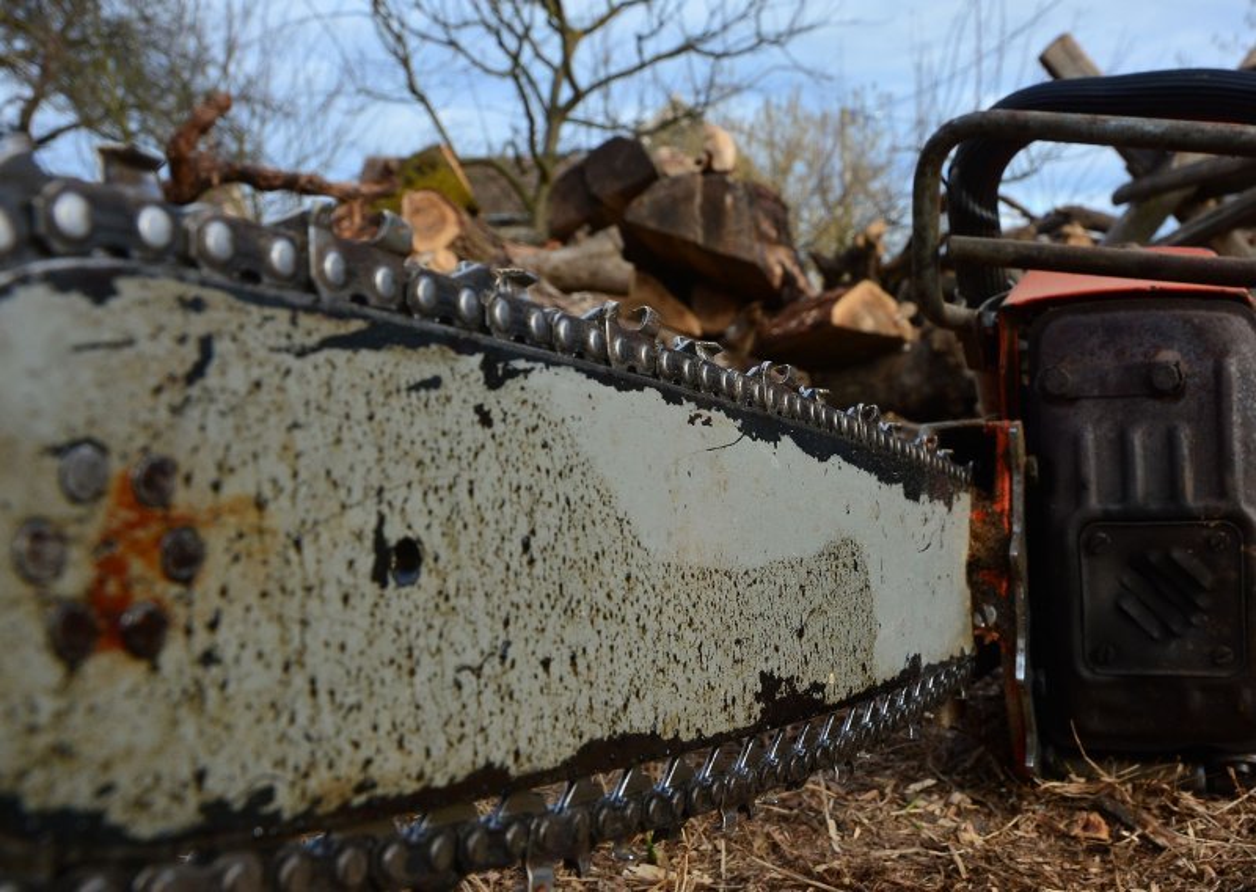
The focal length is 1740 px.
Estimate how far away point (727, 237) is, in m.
3.010
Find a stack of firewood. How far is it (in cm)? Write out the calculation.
Location: (693, 266)
Edges: (368, 162), (961, 360)
Size in pixels = sqrt((961 - 368)**2 + (360 - 162)**2) = 625 px
Physical size ~ 109.7 cm
Depth = focal length * physical size / size in pixels = 1740 * 109.7 / 625 = 305.4 cm
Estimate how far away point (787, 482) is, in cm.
153.2
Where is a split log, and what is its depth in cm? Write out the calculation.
Location: (716, 236)
Edges: (628, 208), (801, 266)
Size in pixels = sqrt((801 - 628)**2 + (266 - 208)**2) = 182 px
Physical size ~ 32.1 cm
Depth = focal length * physical size / size in pixels = 1740 * 32.1 / 182 = 306.9 cm
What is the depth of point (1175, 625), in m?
1.737
